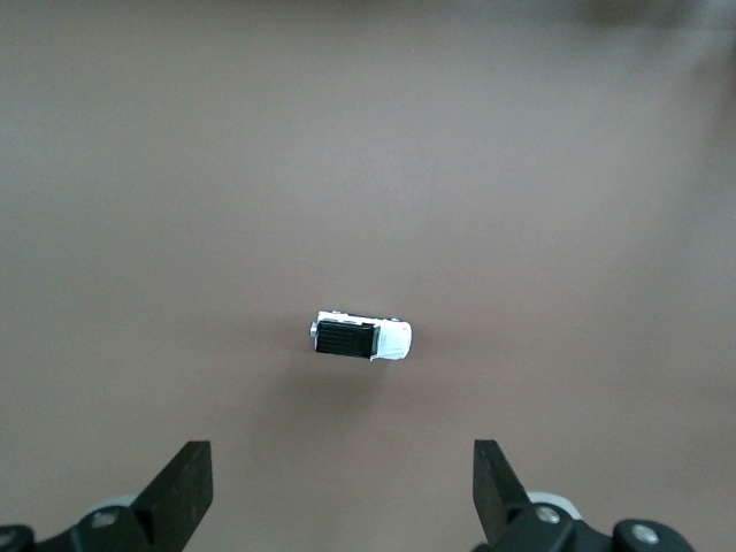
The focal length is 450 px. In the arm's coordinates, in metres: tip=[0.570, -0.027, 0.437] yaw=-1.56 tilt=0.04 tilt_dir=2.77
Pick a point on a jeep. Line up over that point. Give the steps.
Jeep: pixel (362, 337)
Spot straight below the gripper: (369, 285)
Offset right in the picture: about -0.009 m
Offset up in the picture: about -0.060 m
Picture right, in the arm's axes = (cos(yaw), sin(yaw)) = (cos(-1.56), sin(-1.56)) = (0.011, -1.000)
Picture up, in the arm's axes = (-sin(yaw), cos(yaw)) = (1.000, 0.011)
Move = offset right * picture right + offset up * picture up = -0.009 * (0.011, -1.000) + (-0.060) * (1.000, 0.011) = (-0.060, 0.008) m
Goal = tip + move = (0.570, -0.027) + (-0.060, 0.008) = (0.510, -0.019) m
Length of the move = sqrt((-0.060)^2 + 0.008^2) = 0.061 m
Lined up before moving (within 0.02 m)? 0.061 >= 0.02, so no
